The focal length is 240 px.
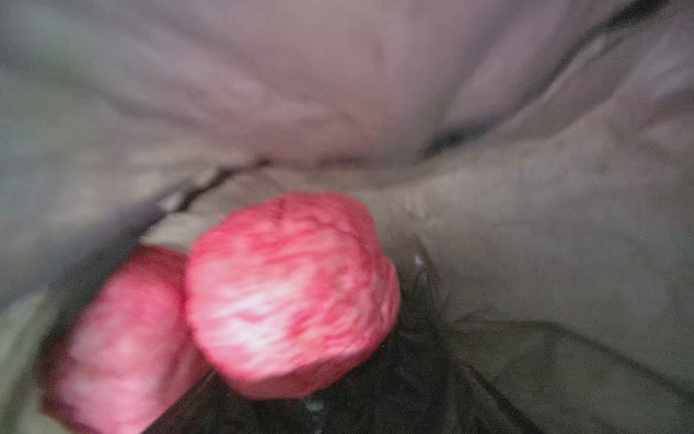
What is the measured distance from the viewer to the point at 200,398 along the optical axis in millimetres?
75

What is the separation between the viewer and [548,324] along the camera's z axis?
0.313ft

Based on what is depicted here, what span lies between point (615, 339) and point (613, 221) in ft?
0.141

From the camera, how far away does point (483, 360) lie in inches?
3.84

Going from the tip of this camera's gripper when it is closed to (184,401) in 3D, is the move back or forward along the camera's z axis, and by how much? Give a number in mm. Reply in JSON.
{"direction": "back", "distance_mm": 23}

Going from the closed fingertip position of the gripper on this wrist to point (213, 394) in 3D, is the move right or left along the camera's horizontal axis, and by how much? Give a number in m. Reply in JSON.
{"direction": "left", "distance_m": 0.044}

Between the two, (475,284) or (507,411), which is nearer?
(507,411)

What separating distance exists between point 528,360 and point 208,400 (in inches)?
4.57

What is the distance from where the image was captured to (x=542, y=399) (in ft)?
0.292

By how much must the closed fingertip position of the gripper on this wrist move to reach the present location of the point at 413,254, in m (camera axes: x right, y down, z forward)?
(0.034, -0.039, 0.023)

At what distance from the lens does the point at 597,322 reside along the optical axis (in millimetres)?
91

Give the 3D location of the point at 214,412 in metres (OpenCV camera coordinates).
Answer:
(-0.042, 0.056, 0.080)

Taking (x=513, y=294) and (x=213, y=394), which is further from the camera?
(x=513, y=294)

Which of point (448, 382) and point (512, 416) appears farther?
point (448, 382)

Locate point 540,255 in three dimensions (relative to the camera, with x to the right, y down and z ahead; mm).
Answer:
(84, 10, 103)

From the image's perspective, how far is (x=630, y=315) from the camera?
8.9cm

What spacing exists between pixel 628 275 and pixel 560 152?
0.053 m

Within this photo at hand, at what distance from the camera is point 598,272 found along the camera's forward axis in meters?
0.095

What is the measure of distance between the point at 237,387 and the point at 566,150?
157mm

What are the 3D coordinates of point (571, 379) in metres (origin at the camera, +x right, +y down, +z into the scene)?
(0.084, 0.051, 0.088)

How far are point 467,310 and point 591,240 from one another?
56mm

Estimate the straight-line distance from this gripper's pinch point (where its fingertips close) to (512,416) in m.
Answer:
0.054

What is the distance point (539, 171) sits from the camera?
4.39 inches

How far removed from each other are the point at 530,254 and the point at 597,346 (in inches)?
1.43

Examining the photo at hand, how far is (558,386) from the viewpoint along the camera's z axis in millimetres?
89
